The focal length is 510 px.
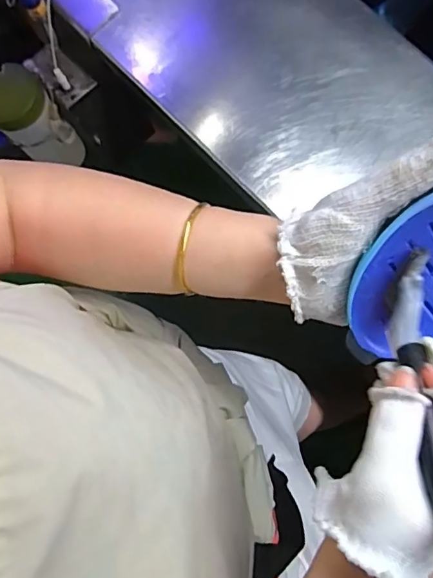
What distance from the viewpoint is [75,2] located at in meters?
0.623

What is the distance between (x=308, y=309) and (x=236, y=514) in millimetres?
147

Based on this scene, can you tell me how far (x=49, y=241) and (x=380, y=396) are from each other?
0.218 metres

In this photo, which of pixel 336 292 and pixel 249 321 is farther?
pixel 249 321

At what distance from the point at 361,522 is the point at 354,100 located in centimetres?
44.9

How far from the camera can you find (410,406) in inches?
9.18

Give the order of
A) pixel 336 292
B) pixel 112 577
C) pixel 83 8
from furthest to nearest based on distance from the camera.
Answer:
pixel 83 8 > pixel 336 292 > pixel 112 577

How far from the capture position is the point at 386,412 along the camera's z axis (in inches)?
9.32

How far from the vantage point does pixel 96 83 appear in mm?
670

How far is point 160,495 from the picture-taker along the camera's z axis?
23.9 cm

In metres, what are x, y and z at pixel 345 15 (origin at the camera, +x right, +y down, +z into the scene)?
(0.143, -0.295, 0.576)

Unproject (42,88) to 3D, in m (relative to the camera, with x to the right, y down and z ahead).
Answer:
(-0.205, -0.238, 0.670)

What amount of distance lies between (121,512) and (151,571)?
3.4cm

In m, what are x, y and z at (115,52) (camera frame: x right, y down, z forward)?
(-0.109, -0.261, 0.616)

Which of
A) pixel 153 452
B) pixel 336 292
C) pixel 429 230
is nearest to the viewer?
pixel 153 452

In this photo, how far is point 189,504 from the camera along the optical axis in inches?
10.43

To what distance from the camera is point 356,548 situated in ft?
0.723

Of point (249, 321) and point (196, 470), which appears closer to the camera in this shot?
point (196, 470)

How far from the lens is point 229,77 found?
1.927 ft

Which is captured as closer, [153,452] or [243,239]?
[153,452]

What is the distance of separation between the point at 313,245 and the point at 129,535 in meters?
0.178

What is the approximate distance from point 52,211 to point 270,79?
13.28 inches

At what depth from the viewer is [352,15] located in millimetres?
574
